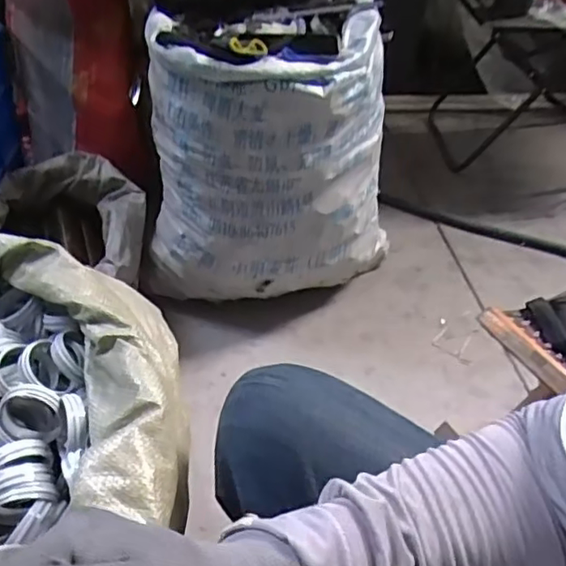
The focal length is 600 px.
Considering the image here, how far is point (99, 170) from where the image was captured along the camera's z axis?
123.0 cm

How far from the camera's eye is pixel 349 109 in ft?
3.156

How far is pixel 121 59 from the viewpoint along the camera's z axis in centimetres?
125.4

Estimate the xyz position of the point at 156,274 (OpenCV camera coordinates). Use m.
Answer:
(-0.249, -0.015, 1.171)

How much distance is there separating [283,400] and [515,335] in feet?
1.498

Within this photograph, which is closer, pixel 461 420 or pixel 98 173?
pixel 461 420

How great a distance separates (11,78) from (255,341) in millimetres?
814

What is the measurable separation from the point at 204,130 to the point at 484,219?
78.0 centimetres

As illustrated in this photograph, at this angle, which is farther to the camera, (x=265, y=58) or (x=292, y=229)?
(x=292, y=229)

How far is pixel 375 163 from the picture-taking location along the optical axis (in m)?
1.118

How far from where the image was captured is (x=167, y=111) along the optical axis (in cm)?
101.4

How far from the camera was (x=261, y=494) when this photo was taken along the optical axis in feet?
1.518

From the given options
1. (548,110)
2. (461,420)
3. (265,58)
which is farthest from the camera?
(548,110)

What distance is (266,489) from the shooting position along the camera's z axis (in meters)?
0.461

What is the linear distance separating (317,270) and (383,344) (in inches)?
7.52

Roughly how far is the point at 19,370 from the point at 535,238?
119.6cm

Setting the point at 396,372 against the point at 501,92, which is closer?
the point at 396,372

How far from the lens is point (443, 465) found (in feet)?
1.202

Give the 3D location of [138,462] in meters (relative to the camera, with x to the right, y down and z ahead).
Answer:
(-0.111, 0.139, 0.450)

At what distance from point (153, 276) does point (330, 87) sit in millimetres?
492

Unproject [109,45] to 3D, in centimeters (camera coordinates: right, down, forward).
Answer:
(-35.4, -48.0, 123.6)

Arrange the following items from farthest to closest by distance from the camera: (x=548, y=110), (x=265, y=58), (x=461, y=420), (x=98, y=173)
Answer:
(x=548, y=110) > (x=98, y=173) > (x=461, y=420) > (x=265, y=58)

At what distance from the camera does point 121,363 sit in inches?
20.58
